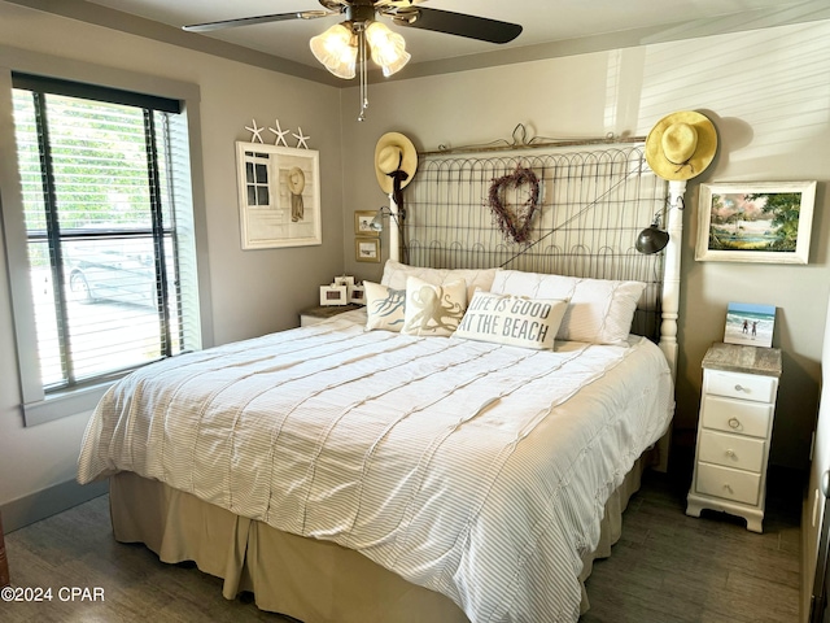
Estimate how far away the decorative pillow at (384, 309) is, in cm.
339.8
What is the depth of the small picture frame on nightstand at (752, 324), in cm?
303.7
